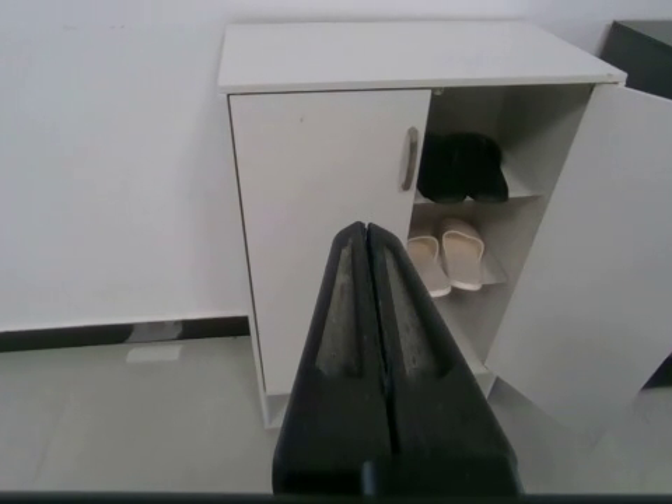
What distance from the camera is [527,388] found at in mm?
890

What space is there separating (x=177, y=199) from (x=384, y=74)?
0.521 meters

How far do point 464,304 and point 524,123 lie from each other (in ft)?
1.426

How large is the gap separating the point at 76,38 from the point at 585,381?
101.7cm

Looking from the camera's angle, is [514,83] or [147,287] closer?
[514,83]

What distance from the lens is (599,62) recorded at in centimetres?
62.7

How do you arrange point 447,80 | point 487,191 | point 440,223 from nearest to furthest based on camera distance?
point 447,80 → point 487,191 → point 440,223

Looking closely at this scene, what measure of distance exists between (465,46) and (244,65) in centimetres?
32.2

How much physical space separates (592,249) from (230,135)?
1.843 feet

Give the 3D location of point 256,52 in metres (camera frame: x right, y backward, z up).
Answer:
(-0.108, -0.623, 0.274)

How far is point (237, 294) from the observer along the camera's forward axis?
3.557 feet

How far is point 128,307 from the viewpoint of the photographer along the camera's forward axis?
1067 millimetres

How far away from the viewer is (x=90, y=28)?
70.0cm

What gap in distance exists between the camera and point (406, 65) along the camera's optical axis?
0.596 metres

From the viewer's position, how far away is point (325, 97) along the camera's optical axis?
0.555 meters

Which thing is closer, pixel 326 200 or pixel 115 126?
pixel 326 200

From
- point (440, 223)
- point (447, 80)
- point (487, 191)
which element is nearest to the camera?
point (447, 80)

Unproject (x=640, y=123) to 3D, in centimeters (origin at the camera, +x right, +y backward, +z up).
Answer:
(39.6, -59.3, 16.7)

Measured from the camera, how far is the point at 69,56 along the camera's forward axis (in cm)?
72.0

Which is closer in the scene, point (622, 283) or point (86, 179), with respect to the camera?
point (622, 283)

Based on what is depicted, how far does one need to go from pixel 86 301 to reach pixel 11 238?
0.685 feet

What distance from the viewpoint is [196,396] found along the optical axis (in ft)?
3.386

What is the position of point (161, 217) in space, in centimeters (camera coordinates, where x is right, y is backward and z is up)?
(-35.7, -92.9, 7.1)
